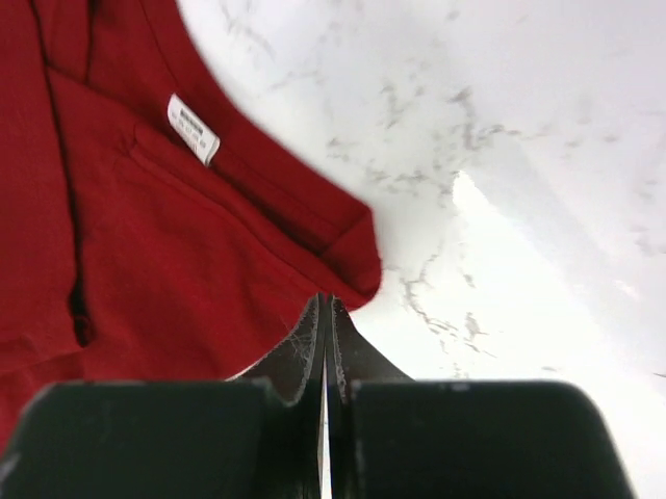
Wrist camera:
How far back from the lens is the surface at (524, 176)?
6.5 in
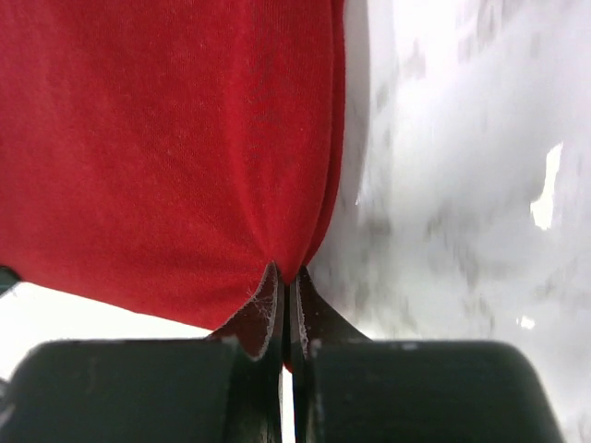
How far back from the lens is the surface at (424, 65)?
4.2 in
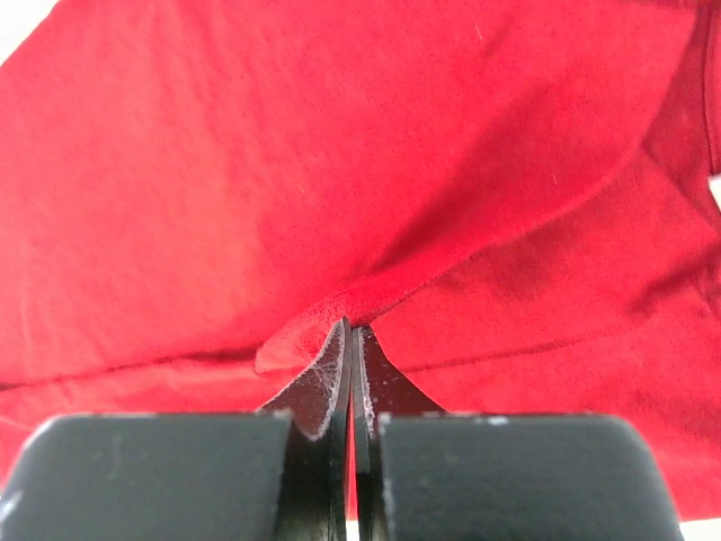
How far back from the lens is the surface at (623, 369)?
6.9 in
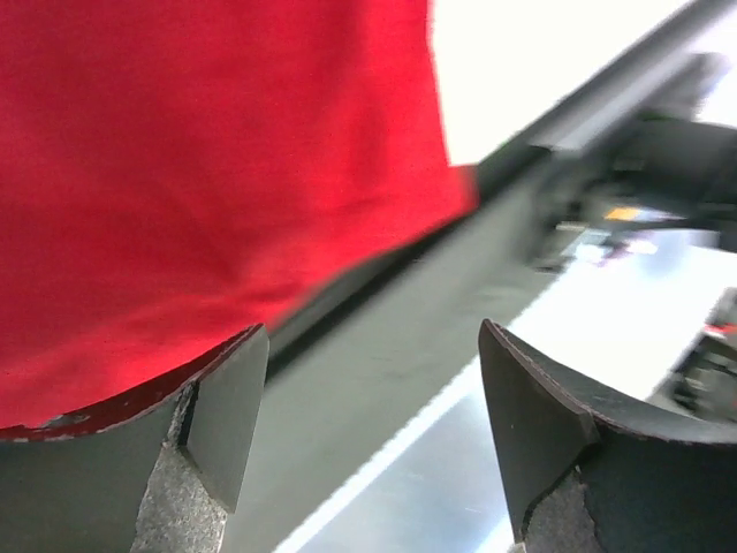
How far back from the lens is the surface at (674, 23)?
12.4 in
